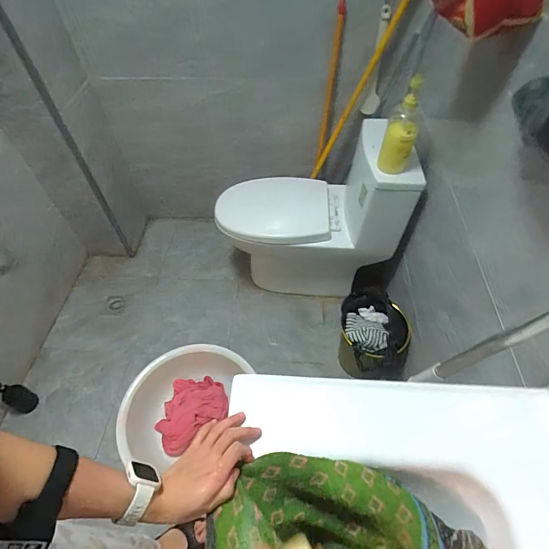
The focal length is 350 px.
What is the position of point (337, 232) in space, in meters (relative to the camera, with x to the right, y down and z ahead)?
(0.234, -0.155, 1.301)

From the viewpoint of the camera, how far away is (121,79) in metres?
1.379

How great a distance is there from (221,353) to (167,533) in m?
0.549

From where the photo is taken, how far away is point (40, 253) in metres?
1.332

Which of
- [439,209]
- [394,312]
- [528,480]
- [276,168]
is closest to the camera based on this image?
[528,480]

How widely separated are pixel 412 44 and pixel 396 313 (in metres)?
0.883

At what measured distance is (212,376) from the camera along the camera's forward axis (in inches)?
51.78

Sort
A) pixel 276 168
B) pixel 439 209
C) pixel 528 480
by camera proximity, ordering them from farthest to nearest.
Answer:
pixel 276 168 > pixel 439 209 > pixel 528 480

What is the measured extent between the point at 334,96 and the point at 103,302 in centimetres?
130.0

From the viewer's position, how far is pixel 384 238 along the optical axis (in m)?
1.245

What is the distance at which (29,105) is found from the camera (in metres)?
1.192

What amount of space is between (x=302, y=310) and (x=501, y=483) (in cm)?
107.1

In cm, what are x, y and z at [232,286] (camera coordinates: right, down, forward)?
(-19.2, 5.6, 159.0)

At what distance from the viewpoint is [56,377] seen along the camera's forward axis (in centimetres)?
133.2

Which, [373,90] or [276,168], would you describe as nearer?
[373,90]

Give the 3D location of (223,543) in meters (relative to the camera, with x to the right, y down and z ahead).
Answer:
(-0.060, 0.319, 0.415)

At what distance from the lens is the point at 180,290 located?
1.601 meters

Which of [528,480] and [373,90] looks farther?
[373,90]

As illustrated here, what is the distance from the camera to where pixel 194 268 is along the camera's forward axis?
1.646m

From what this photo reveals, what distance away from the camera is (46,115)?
1.232 meters

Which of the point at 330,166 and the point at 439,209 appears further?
the point at 330,166

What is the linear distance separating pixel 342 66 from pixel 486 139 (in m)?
0.609

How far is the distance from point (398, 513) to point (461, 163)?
896 millimetres
